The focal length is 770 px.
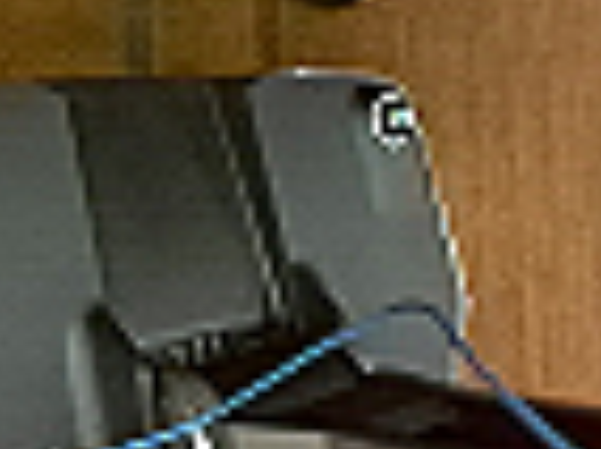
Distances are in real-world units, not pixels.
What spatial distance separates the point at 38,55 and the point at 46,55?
0.012 metres

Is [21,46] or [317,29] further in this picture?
[317,29]

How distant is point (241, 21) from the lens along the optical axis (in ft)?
3.614

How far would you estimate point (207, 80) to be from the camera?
29.60 inches

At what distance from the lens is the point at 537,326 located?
1.508 meters

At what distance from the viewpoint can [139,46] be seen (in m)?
0.982

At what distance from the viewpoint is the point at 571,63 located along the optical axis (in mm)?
1658

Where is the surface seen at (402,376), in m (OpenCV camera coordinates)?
(0.070, 0.109, 0.587)

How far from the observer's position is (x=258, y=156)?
72.8 cm

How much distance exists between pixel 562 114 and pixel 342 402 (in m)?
1.224

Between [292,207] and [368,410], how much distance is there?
9.91 inches

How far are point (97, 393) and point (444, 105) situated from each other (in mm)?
966

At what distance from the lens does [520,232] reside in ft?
4.916

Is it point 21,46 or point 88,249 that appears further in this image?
point 21,46

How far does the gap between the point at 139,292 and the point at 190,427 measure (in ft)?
0.555

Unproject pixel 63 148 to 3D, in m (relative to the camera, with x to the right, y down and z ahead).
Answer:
(-0.191, -0.061, 0.598)

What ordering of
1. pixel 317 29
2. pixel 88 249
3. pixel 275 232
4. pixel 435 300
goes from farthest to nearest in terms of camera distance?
pixel 317 29 → pixel 435 300 → pixel 275 232 → pixel 88 249

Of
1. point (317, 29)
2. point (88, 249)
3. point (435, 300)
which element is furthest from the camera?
point (317, 29)

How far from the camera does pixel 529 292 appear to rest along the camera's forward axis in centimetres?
149.8

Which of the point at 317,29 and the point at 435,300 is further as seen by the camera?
the point at 317,29

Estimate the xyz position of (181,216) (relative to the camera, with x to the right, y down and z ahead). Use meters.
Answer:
(-0.107, -0.007, 0.687)

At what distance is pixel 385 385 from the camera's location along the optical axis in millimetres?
577

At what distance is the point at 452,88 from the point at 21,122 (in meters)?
0.968
